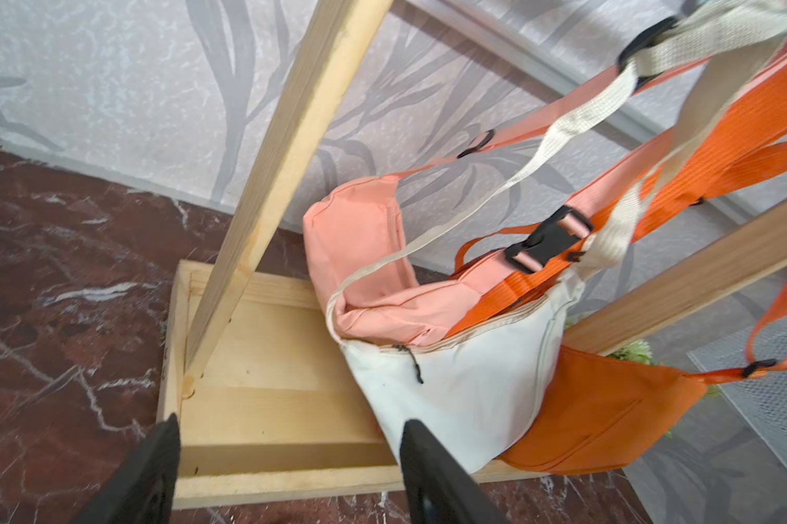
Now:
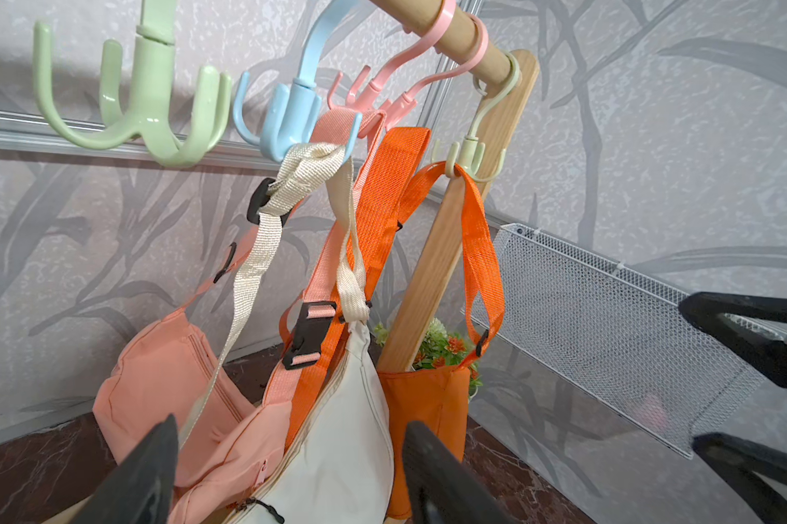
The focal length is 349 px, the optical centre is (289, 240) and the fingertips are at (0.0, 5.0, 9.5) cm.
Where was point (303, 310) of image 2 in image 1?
[558, 212]
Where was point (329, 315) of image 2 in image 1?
[579, 234]
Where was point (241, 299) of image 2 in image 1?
[548, 146]
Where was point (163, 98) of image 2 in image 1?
out of view
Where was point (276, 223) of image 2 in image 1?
[634, 80]
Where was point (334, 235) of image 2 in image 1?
[654, 147]
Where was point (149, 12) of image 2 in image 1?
out of view
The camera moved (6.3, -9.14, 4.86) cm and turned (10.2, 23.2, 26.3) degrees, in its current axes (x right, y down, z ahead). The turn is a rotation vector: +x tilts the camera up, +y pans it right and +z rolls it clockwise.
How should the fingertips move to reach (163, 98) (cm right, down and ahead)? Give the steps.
Match in image 1: out of view, so can't triangulate
Depth ≈ 14.6 cm
Right of the camera ≈ -5.3 cm
Down from the camera ≈ -5.6 cm
Offset = (right, down, depth) - fingertips = (-5.3, -5.6, 14.6) - (0.0, 5.0, 9.5) = (-5.3, -10.6, 5.1) cm
Between the fingers? no
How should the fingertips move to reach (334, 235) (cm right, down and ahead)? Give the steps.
Match in image 1: (654, 147)
Lens distortion: small
Corrected for the turn = (654, 147) rotated by (-10.2, -23.2, -26.3) degrees = (390, 140)
Shift in y = 140 - 235 = -95 px
Pixels from centre = 140 - 240 = -100 px
Depth = (focal length × move down - pixels from centre × move ahead) / shift = (349 × (-9.14) - (-100) × 4.86) / (-95) = (-3189.86 - (-486)) / (-95) = -2703.86 / (-95) = 28.5 cm
Right of the camera = (x - centre x) × depth / focal length = (334 - 289) × 28.5 / 349 = 3.7 cm
Down from the camera = (y - centre y) × depth / focal length = (235 - 240) × 28.5 / 349 = -0.4 cm
Offset = (right, down, depth) - fingertips = (3.7, -0.4, 28.5) - (0.0, 5.0, 9.5) = (3.7, -5.4, 19.0) cm
Between the fingers? no
